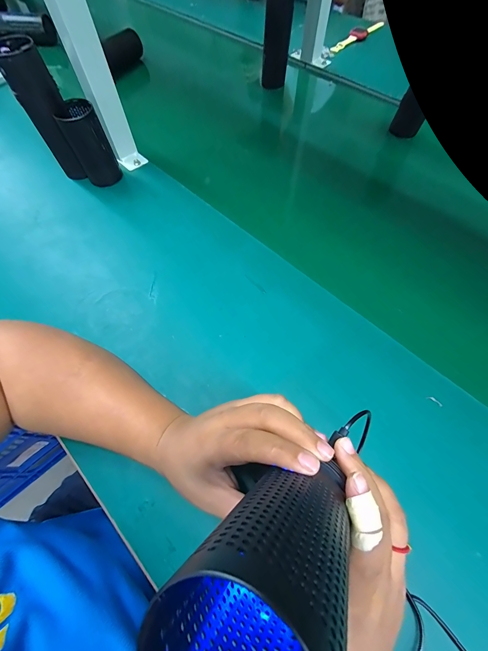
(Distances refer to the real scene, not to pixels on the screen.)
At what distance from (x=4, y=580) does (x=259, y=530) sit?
0.174 m

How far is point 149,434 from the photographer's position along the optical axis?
232mm

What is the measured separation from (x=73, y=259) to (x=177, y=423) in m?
0.307

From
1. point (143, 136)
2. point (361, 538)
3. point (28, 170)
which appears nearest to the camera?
point (361, 538)

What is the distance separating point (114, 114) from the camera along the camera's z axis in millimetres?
433

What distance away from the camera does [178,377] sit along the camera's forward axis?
0.313 m

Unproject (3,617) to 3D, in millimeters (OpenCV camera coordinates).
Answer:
(-132, 160, 149)

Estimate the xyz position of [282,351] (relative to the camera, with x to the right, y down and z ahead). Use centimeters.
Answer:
(4.8, 3.2, 33.9)

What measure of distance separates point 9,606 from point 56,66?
3.790 feet

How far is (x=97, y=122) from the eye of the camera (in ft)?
1.264

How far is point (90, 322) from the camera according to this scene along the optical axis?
1.135ft

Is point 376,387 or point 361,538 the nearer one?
point 361,538

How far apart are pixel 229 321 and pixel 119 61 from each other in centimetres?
73.2

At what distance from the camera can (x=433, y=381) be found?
299 millimetres

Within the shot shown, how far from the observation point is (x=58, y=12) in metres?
0.338

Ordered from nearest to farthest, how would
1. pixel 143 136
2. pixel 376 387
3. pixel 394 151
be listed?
pixel 376 387 < pixel 394 151 < pixel 143 136

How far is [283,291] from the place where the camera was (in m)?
0.359

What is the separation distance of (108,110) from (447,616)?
860 millimetres

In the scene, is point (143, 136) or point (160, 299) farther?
point (143, 136)

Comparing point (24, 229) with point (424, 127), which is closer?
point (24, 229)

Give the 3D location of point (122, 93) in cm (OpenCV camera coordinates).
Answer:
(-28.8, -54.9, 64.5)

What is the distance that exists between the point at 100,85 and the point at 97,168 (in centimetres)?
11.0

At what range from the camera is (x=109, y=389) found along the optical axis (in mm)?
254
